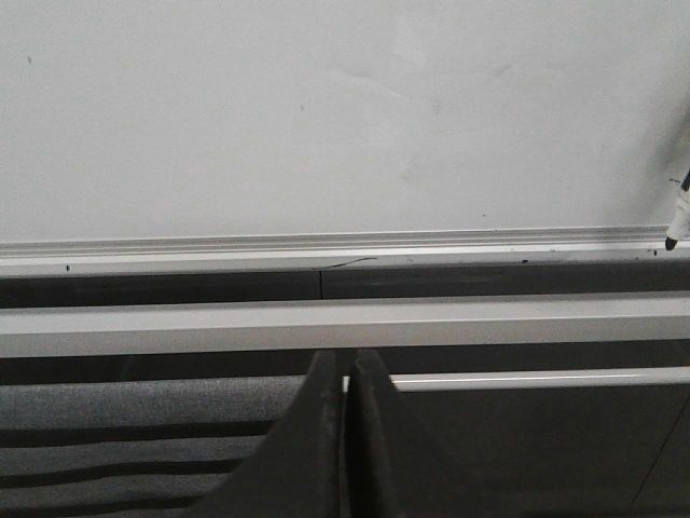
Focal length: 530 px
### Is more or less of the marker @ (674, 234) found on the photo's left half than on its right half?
less

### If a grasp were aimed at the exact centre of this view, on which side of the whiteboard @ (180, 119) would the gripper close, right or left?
right

